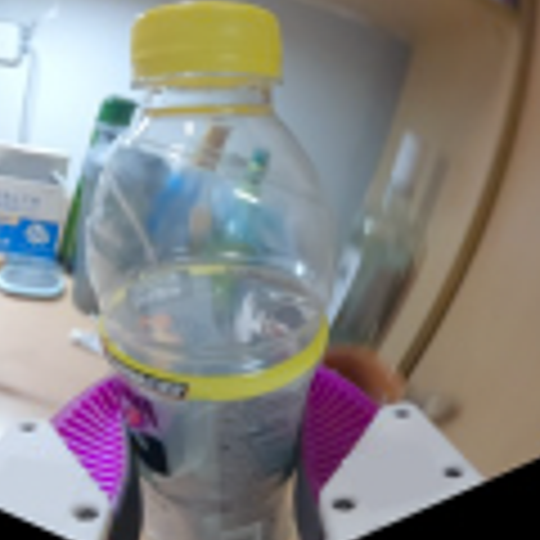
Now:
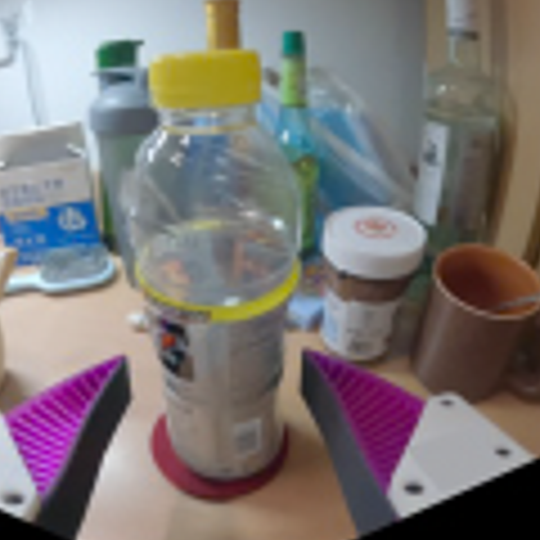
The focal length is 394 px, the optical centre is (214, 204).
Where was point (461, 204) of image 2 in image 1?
[356, 315]
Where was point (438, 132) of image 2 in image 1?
[354, 256]
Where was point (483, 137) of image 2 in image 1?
[390, 269]
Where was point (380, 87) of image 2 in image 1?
[325, 193]
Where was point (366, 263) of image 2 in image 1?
hidden
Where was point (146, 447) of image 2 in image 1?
hidden
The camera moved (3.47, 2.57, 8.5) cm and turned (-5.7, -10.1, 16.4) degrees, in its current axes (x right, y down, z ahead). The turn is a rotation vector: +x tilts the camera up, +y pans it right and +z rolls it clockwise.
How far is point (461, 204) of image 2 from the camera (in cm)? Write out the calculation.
Match in image 1: (356, 315)
Lens distortion: too large to triangulate
Estimated depth ≈ 30.9 cm
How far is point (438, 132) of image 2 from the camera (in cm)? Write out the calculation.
Match in image 1: (354, 256)
Lens distortion: too large to triangulate
Estimated depth ≈ 30.2 cm
